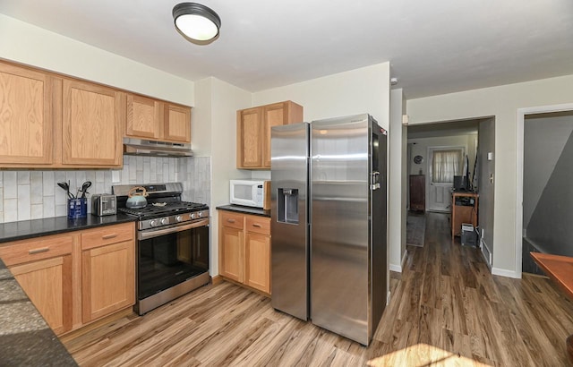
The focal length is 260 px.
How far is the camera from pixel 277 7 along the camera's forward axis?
176cm

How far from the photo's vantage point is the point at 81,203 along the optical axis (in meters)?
2.47

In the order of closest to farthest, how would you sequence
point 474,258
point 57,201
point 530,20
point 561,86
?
1. point 530,20
2. point 57,201
3. point 561,86
4. point 474,258

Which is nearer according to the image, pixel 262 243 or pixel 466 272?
pixel 262 243

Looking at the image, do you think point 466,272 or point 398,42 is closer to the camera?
point 398,42

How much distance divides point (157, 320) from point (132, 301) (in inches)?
11.6

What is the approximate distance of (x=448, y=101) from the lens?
3.69 meters

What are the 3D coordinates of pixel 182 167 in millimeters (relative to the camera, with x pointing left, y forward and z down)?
(1388, 3400, -208)

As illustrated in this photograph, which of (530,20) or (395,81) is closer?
(530,20)

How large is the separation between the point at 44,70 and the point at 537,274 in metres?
6.15

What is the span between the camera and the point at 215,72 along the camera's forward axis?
115 inches

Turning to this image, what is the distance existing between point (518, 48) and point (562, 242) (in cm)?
323

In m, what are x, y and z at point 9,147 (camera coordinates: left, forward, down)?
(2.12, 1.96, -0.28)

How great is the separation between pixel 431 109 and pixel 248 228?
320 centimetres

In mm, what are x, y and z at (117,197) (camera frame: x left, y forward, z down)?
(1848, 2799, 152)

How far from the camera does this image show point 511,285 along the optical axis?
3.08 metres

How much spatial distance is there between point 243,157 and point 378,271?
2.11 m

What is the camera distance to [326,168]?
218cm

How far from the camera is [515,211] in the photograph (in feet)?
10.8

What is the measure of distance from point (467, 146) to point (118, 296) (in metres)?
9.07

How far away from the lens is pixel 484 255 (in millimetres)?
4023

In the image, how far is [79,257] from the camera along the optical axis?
206 centimetres

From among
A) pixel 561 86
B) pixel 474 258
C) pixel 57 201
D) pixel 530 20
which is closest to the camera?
pixel 530 20
